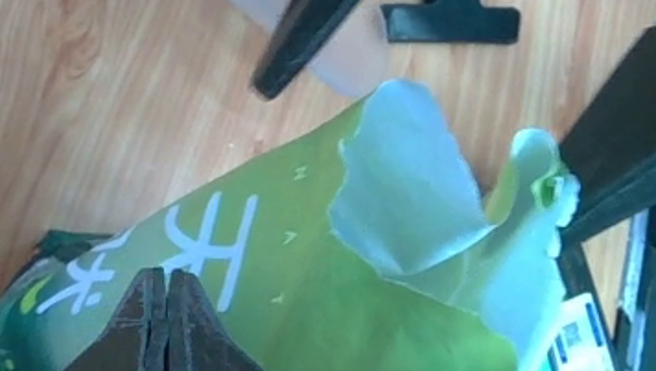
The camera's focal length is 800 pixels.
(1) What's the camera depth reading for the point at [415, 155]?
Solution: 163 mm
(2) What's the camera depth reading for the point at [94, 309]?
Solution: 179 mm
(3) What's the camera depth reading for the point at [575, 283]?
Solution: 444 mm
